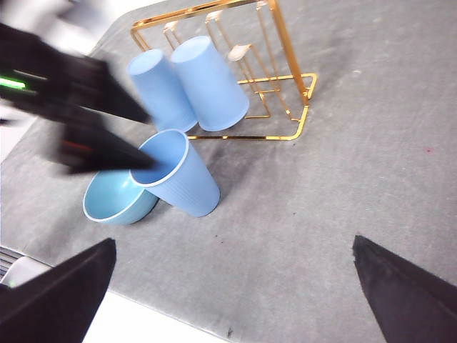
In this photo, the way the cup must go, left or right, to reach the bowl near x=115, y=200 is left.
The cup is the target; the vertical direction the bowl near x=115, y=200 needs to travel in the image is up.
